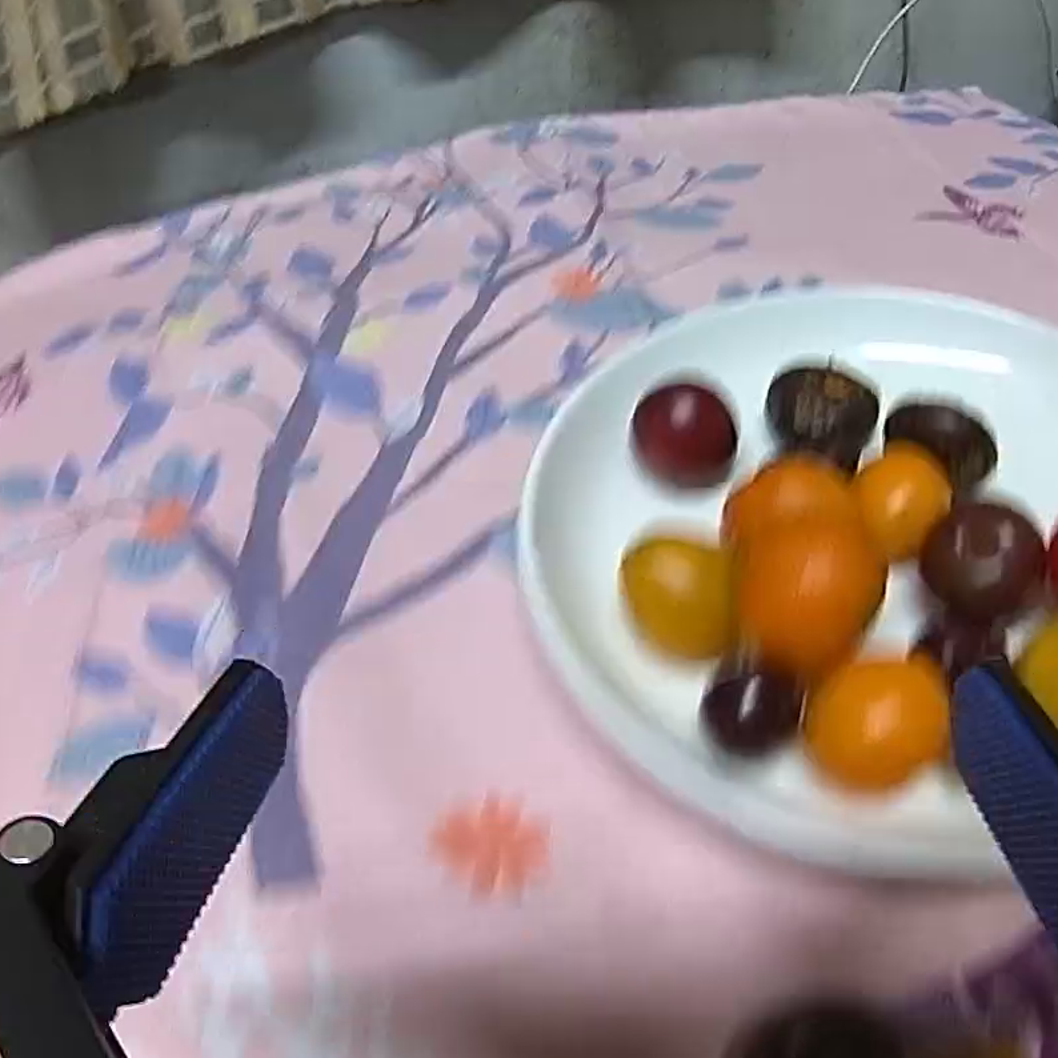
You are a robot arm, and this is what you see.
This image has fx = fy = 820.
- Tell me the width of the dark purple round fruit at (x=682, y=435) in the real world.
- ~1.4 inches.
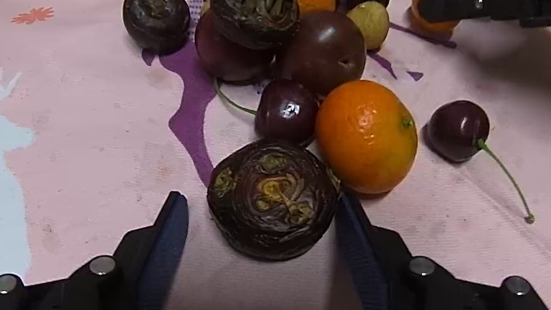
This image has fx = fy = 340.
- Tell me the width of the dark wrinkled fruit at (x=270, y=195) in the real world.
- ~1.6 inches.
